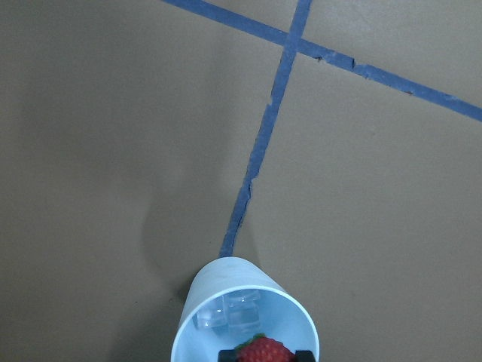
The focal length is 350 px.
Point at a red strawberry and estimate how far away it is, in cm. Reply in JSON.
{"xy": [261, 348], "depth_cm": 15.0}
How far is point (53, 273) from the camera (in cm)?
24.2
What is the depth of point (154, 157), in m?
0.244
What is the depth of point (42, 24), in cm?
22.6
